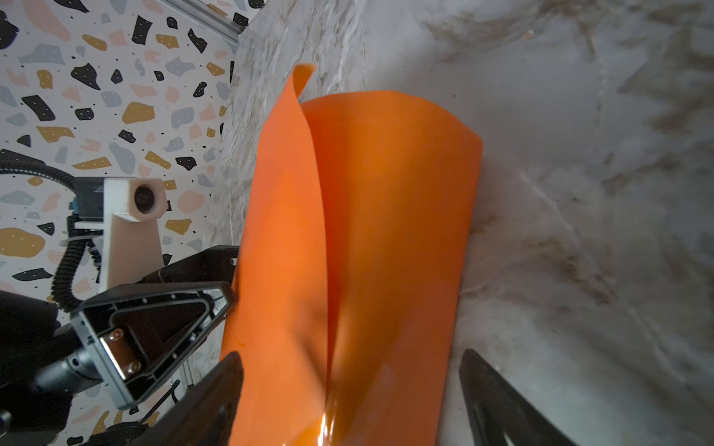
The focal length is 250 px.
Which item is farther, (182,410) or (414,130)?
(414,130)

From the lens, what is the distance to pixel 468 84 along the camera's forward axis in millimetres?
149

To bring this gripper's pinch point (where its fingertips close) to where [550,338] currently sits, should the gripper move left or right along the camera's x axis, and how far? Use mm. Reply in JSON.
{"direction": "right", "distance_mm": 84}

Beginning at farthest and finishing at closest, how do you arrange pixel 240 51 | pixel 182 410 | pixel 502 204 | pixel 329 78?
pixel 240 51 → pixel 329 78 → pixel 502 204 → pixel 182 410

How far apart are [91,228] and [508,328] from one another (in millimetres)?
272

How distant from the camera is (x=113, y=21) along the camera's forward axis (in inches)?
19.97

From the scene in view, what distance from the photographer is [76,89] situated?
1.622 feet

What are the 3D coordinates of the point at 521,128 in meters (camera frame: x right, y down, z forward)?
(0.085, -0.043, 0.125)

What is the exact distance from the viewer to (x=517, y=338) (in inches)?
4.54

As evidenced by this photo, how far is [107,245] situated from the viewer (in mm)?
176

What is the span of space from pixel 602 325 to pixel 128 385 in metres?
0.237

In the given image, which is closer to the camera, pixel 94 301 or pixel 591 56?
pixel 591 56

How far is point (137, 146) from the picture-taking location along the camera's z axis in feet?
1.856

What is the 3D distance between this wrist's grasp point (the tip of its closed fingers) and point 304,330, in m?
0.023

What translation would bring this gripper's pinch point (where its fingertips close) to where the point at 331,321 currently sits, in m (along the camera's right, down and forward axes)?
(-0.008, -0.015, 0.000)

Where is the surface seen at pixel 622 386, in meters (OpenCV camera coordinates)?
(0.098, 0.056, 0.090)

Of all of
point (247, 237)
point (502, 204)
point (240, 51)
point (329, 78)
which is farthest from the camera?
point (240, 51)

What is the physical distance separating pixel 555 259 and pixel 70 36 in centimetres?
80.5

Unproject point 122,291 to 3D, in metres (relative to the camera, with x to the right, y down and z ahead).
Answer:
(-0.138, 0.039, 0.150)

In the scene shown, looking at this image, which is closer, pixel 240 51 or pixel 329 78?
pixel 329 78

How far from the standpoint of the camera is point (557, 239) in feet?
0.358

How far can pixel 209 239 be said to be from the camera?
57.0 centimetres

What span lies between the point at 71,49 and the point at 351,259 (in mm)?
737

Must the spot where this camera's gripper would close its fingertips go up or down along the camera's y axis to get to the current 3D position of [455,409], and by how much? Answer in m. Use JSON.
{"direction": "down", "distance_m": 0.041}

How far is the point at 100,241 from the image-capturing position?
19.0 cm

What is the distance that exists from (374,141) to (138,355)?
18.5 cm

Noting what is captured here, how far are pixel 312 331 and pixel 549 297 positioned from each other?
0.103 m
